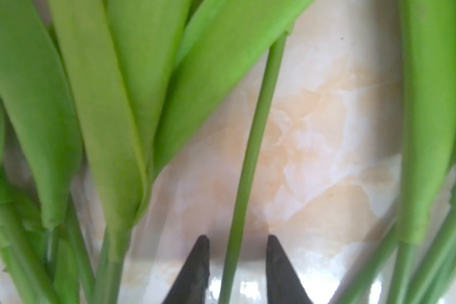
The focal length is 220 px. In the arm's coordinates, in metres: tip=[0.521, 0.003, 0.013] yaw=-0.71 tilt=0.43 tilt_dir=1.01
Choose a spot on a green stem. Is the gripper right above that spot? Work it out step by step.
Green stem: at (275, 55)
Spot straight below the gripper: (233, 246)
Error right in the picture ≈ 0.018 m
Error up in the picture ≈ 0.076 m
Picture right, in the arm's axes = (cos(yaw), sin(yaw)) = (cos(-0.71), sin(-0.71)) = (0.758, -0.652)
Picture up, in the arm's axes = (-sin(yaw), cos(yaw)) = (0.652, 0.758)
Move = error right × picture right + error up × picture up = 0.018 × (0.758, -0.652) + 0.076 × (0.652, 0.758) = (0.063, 0.046) m
Target = tip + move = (0.521, 0.003) + (0.063, 0.046) = (0.584, 0.049) m
Length of the move = √(0.063² + 0.046²) = 0.078 m
Lined up (within 0.02 m)? 0.078 ≥ 0.02, so no
